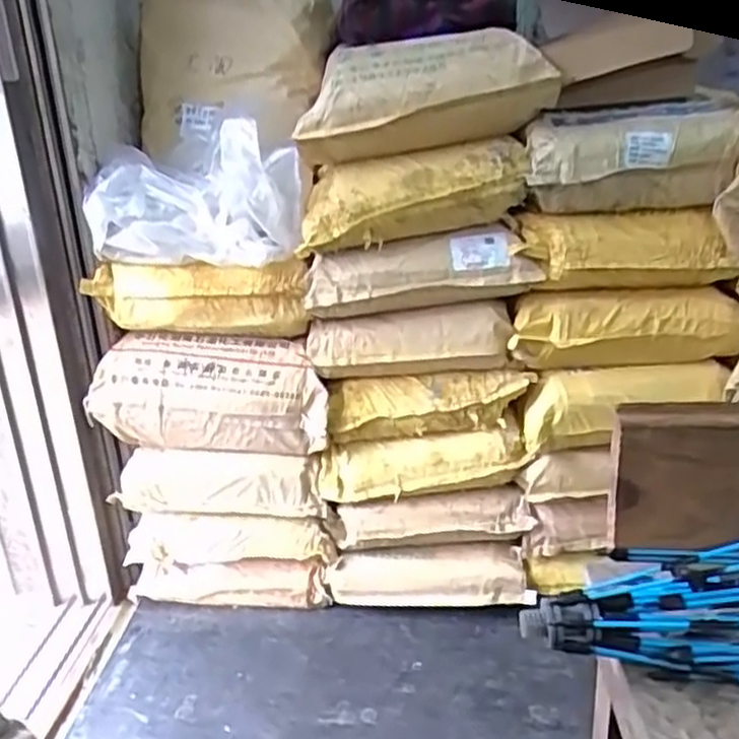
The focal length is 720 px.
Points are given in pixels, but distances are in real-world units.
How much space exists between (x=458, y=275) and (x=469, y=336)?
0.113 metres

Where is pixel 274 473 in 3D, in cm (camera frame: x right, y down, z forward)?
(-18.8, 20.6, 143.3)

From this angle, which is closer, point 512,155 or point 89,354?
point 512,155

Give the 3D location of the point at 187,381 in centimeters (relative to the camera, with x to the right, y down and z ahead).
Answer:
(-34.7, 2.2, 138.1)

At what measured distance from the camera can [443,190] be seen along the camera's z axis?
4.146ft

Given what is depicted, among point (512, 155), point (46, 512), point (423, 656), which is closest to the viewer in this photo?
point (512, 155)

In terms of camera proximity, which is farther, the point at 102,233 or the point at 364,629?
the point at 364,629

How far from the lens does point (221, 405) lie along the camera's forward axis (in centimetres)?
138.9

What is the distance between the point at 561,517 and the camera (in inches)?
55.57

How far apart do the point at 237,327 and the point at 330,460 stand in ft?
1.037

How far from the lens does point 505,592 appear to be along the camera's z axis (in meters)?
1.431

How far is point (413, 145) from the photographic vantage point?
4.276ft

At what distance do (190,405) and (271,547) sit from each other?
33.6 cm

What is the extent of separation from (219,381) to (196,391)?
4.8 centimetres

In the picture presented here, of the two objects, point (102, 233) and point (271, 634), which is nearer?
point (102, 233)

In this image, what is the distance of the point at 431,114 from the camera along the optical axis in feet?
3.917

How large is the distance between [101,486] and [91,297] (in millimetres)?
384

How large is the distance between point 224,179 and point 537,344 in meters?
0.640

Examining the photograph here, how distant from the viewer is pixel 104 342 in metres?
1.381

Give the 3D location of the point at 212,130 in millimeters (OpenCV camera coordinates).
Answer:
(-305, -465, 1410)

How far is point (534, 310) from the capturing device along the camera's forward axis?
132.4 centimetres

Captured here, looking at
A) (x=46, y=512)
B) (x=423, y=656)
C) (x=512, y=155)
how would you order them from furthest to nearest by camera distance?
(x=46, y=512) > (x=423, y=656) > (x=512, y=155)

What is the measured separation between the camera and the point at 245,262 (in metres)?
1.298
